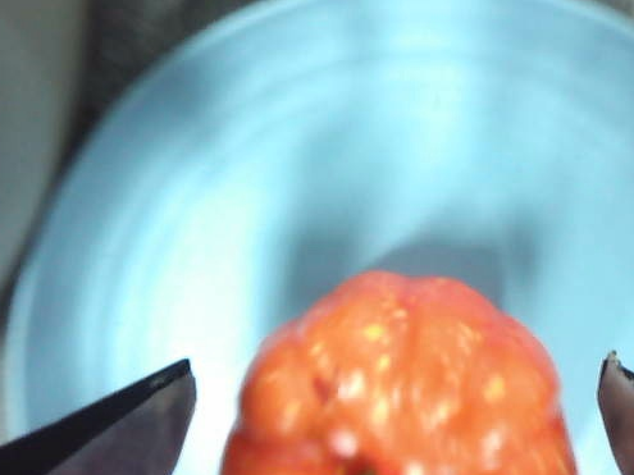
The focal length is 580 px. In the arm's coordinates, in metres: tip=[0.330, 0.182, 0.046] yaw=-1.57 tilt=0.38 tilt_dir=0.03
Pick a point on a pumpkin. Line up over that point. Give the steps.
Pumpkin: at (410, 432)
Going straight down, the gripper lands at: (399, 374)
Error right in the picture ≈ 0.003 m
Error up in the picture ≈ -0.007 m
Picture right, in the arm's axes = (cos(yaw), sin(yaw)) = (cos(-1.57), sin(-1.57)) = (0.001, -1.000)
Picture up, in the arm's axes = (-sin(yaw), cos(yaw)) = (1.000, 0.001)
Move = error right · picture right + error up · picture up = 0.003 · (0.001, -1.000) + (-0.007) · (1.000, 0.001) = (-0.007, -0.003) m
Goal = tip + move = (0.330, 0.182) + (-0.007, -0.003) = (0.323, 0.179) m
Distance to move = √((-0.007)² + (-0.003)²) = 0.008 m
Already lined up (within 0.02 m)? 0.008 < 0.02, so yes
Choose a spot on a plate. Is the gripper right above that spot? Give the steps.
Plate: at (390, 124)
Going straight down, the gripper lands at: (399, 374)
Error right in the picture ≈ -0.003 m
Error up in the picture ≈ 0.064 m
Picture right, in the arm's axes = (cos(yaw), sin(yaw)) = (cos(-1.57), sin(-1.57)) = (0.001, -1.000)
Picture up, in the arm's axes = (-sin(yaw), cos(yaw)) = (1.000, 0.001)
Move = error right · picture right + error up · picture up = -0.003 · (0.001, -1.000) + 0.064 · (1.000, 0.001) = (0.064, 0.003) m
Goal = tip + move = (0.330, 0.182) + (0.064, 0.003) = (0.394, 0.185) m
Distance to move = √(0.064² + 0.003²) = 0.064 m
Lined up (within 0.02 m)? 0.064 ≥ 0.02, so no
